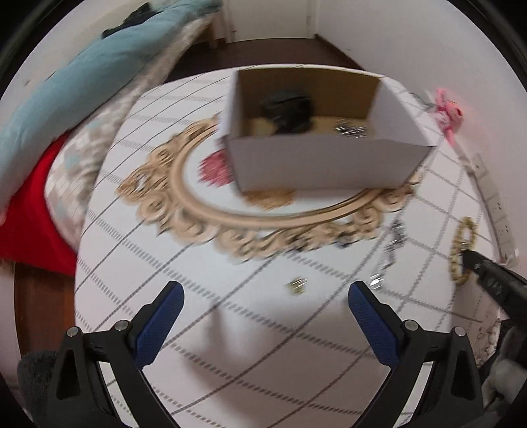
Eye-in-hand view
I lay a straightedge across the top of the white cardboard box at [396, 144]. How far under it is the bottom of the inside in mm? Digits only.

66

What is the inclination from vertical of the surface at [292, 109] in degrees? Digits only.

9

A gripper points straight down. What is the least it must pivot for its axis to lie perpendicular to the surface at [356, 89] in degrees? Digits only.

87

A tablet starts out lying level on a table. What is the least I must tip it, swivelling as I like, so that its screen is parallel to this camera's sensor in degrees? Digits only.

26

